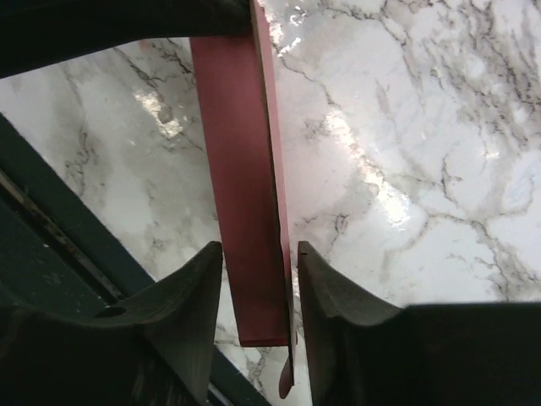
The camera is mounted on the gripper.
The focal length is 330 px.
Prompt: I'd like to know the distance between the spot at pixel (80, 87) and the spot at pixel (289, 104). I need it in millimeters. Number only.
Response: 116

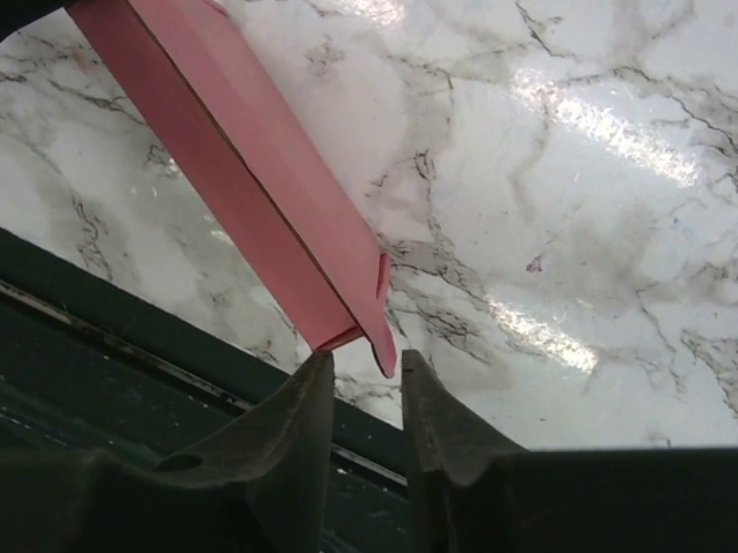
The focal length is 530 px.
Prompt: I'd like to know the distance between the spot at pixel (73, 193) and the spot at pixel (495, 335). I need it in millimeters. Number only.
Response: 210

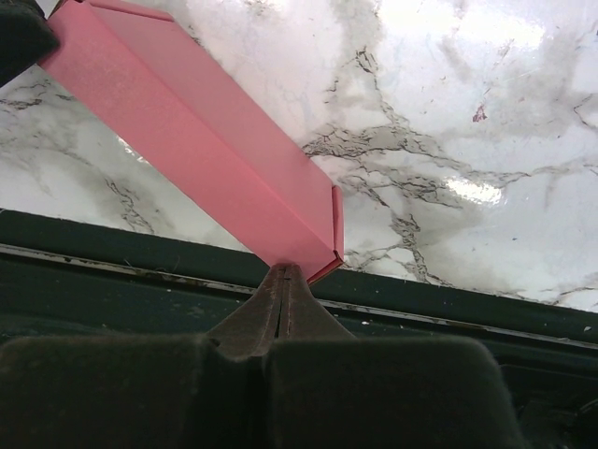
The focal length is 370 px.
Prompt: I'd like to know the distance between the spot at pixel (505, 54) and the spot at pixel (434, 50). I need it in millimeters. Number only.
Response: 37

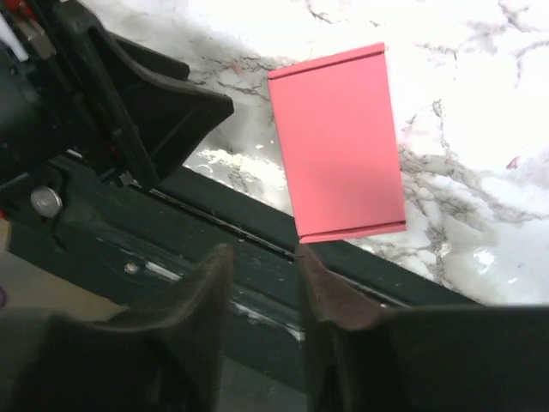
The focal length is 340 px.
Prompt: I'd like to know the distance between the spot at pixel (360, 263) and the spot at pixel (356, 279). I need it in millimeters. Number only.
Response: 17

